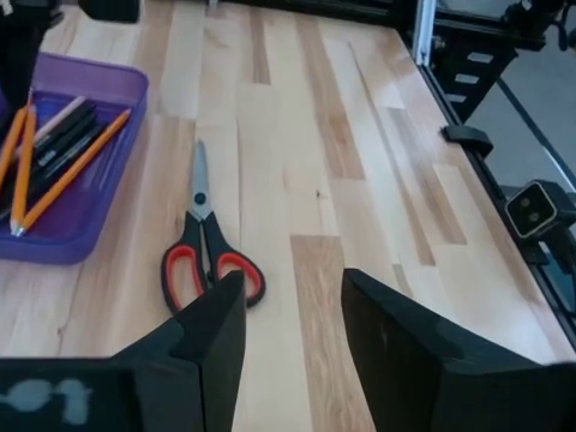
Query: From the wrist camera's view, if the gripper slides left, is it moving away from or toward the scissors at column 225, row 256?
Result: Toward
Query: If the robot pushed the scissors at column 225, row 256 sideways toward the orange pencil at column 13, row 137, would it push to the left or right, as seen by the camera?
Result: Left
